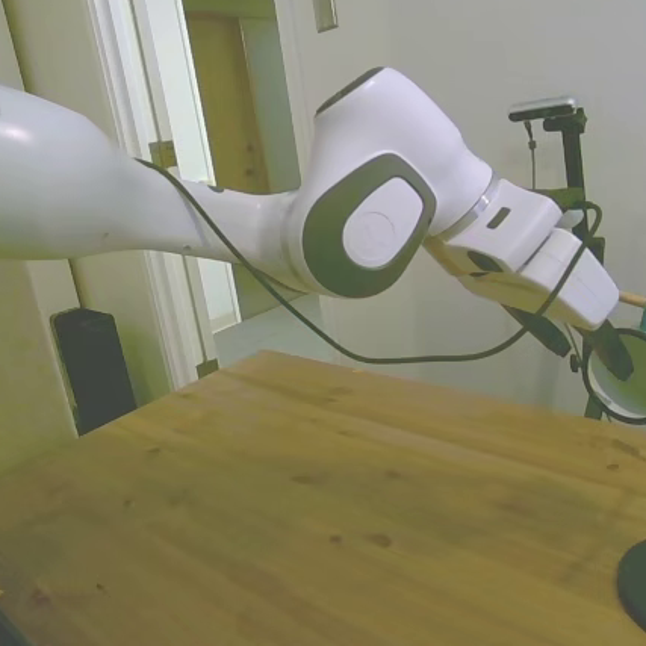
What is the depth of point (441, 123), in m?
0.456
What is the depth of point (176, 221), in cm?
48.3
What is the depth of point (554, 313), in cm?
48.9
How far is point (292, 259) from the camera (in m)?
0.453
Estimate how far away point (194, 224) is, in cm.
49.2
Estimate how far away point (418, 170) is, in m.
0.448
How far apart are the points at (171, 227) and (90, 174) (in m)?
0.116
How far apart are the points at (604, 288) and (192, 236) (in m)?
0.327
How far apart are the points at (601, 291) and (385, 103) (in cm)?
21.3
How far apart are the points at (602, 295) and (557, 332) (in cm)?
16.8
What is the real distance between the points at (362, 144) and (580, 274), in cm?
18.7
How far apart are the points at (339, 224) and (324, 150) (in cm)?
6.6
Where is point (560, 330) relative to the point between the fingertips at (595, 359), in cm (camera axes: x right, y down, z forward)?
-2.3, -2.5, 3.2
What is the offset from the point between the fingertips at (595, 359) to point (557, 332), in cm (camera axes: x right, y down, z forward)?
-2.6, -2.4, 3.1
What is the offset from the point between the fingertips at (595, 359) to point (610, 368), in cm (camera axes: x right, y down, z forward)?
-0.7, 0.1, -5.1
